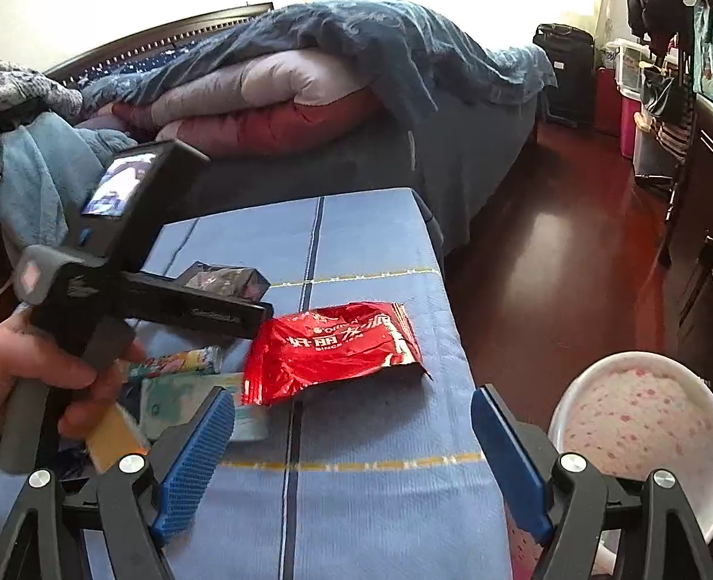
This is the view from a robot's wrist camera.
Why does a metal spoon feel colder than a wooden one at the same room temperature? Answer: Metal conducts heat away from your hand faster than wood does.
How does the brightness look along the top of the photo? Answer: Very bright, partly washed out
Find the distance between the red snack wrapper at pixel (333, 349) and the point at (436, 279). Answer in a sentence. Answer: The distance of the red snack wrapper at pixel (333, 349) from the point at (436, 279) is about 11.3 centimetres.
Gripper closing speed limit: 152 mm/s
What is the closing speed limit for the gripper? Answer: 152 mm/s
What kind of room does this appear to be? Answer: A bedroom
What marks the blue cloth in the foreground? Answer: It has dark and yellow stripes running across it.
